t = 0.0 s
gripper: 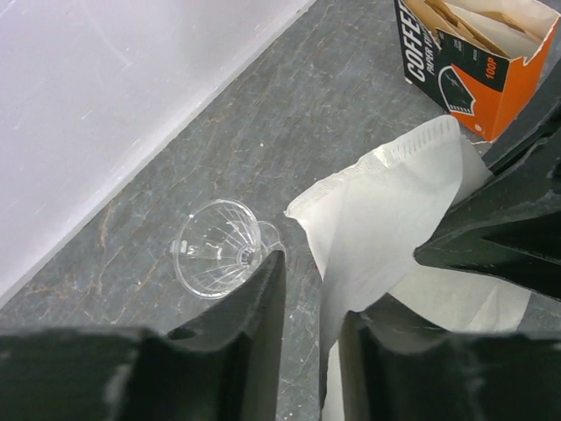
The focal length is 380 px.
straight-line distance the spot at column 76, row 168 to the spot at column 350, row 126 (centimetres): 40.0
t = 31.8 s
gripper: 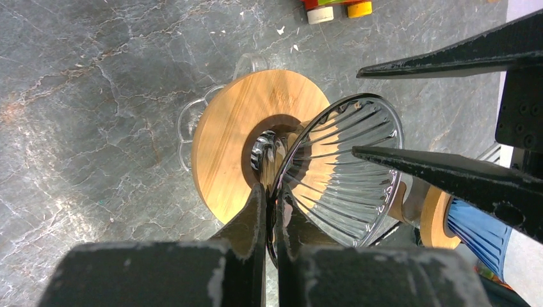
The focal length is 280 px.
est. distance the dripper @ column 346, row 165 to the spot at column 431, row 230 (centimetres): 12.2
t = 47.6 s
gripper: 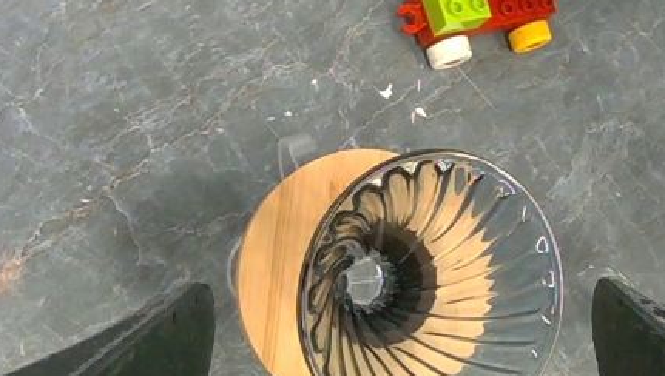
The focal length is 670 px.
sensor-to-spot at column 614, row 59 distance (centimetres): 47.4
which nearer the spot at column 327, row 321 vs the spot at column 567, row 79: spot at column 327, row 321
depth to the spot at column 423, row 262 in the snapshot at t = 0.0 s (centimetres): 12.8
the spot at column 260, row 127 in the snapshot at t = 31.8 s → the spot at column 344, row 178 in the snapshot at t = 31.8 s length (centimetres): 7.4
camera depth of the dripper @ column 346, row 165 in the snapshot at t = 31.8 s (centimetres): 20.3
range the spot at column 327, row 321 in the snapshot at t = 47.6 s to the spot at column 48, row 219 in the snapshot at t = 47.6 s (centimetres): 17.6
